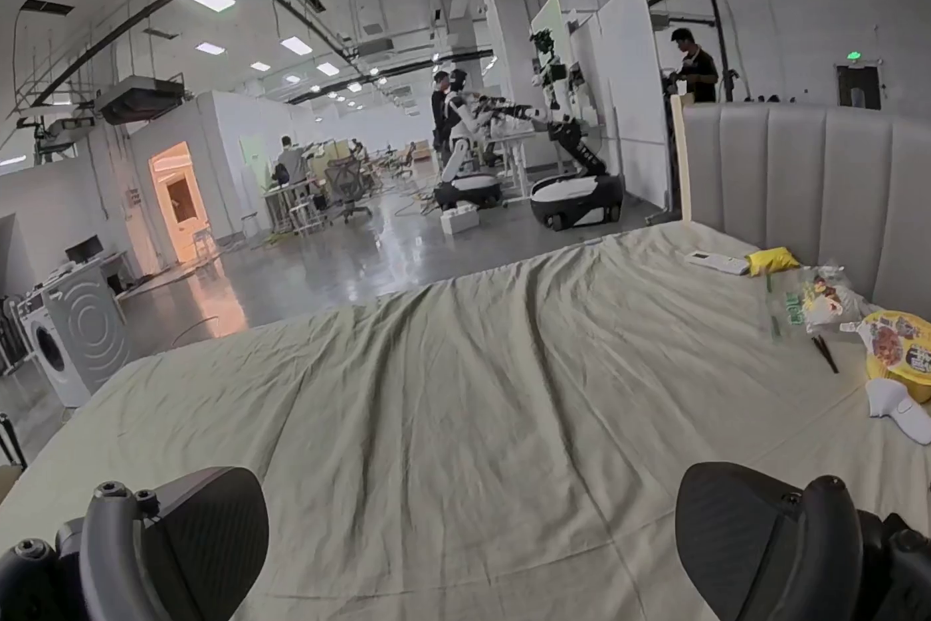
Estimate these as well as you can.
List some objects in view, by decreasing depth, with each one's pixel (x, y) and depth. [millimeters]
ceiling air conditioner: [367, 50], 6496 mm
office chair: [345, 177], 4812 mm
yellow cloth: [761, 262], 650 mm

